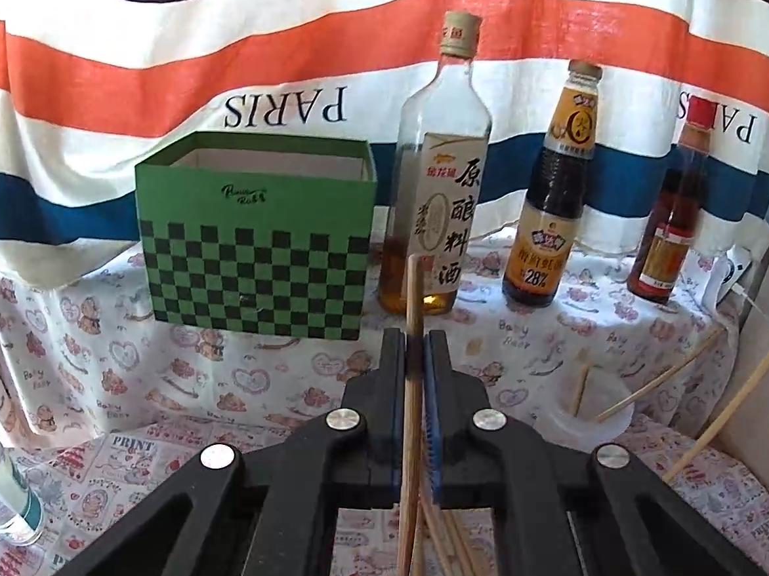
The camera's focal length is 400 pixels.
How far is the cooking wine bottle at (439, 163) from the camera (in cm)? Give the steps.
Physical size ≈ 7.1 cm
Edges: (395, 158), (484, 170)
Size in pixels = √((484 - 395)² + (170 - 158)²) = 90 px
Depth = focal length × physical size / size in pixels = 400 × 7.1 / 90 = 31.6 cm
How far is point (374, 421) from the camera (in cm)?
7.7
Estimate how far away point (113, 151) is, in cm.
28.1
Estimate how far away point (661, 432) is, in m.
0.409
